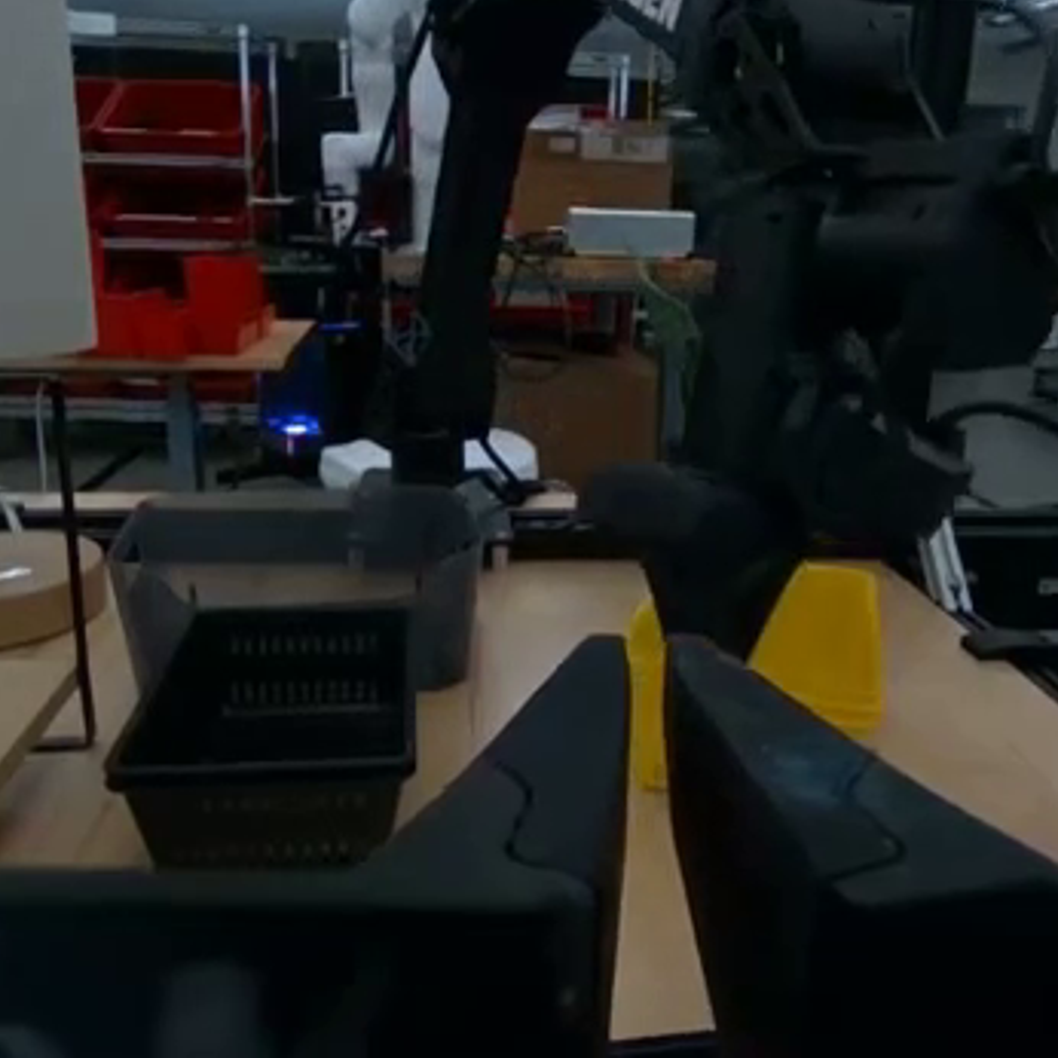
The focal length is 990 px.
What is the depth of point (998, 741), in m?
0.516
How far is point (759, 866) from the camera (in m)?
0.074
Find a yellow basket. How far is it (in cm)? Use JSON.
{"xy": [817, 655], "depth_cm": 55.1}
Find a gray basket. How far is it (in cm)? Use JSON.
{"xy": [307, 548], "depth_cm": 72.3}
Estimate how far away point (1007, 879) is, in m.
0.058
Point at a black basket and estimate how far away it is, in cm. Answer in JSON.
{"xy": [246, 769], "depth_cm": 36.9}
